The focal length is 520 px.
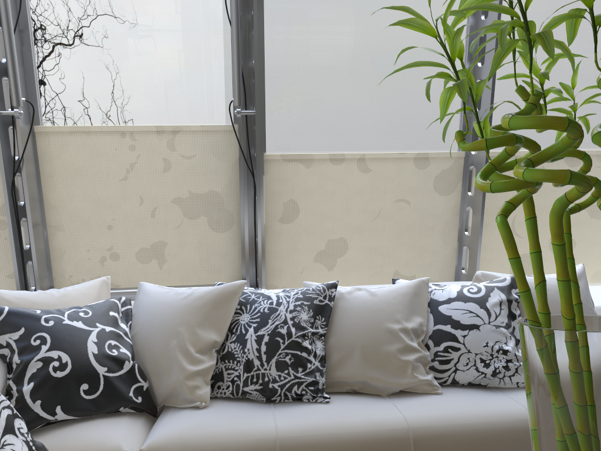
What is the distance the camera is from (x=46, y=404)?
177 cm

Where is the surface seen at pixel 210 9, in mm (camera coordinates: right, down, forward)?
(-581, -1394, 3354)

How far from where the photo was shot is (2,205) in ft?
11.2

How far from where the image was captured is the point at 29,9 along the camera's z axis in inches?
127

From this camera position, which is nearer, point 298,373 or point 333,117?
point 298,373

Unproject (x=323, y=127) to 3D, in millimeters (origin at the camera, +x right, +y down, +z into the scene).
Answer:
(161, -680, 3621)

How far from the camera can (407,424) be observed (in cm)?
181

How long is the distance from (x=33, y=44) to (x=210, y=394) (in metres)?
2.54

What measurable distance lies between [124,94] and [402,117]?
189 centimetres

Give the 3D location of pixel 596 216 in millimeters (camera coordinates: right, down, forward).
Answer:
(2256, -69, 3965)

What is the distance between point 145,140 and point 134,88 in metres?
0.34

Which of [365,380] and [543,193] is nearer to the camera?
[365,380]

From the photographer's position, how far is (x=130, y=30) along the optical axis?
333 cm

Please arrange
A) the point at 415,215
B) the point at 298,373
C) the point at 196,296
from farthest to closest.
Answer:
the point at 415,215
the point at 196,296
the point at 298,373

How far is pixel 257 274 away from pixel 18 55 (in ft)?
6.78

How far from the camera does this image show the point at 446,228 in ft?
12.6

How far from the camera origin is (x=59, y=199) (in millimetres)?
3460

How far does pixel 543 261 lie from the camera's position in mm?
4006

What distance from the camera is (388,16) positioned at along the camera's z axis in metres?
3.50

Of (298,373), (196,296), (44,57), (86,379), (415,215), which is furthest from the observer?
(415,215)

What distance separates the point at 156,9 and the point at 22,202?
153 centimetres

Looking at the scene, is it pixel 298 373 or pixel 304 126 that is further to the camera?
pixel 304 126

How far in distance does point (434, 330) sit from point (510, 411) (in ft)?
1.50
